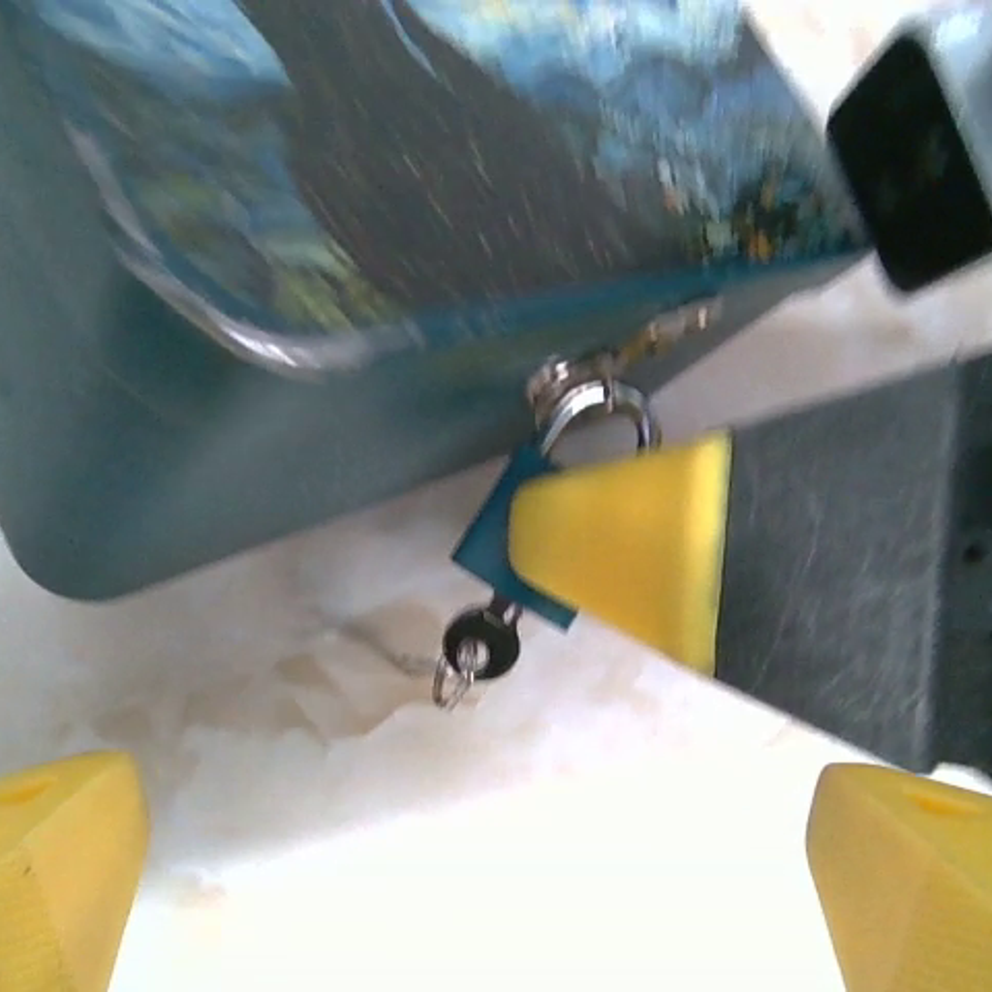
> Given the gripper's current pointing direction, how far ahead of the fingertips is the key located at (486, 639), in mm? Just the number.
43
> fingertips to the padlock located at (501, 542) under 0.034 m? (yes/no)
No
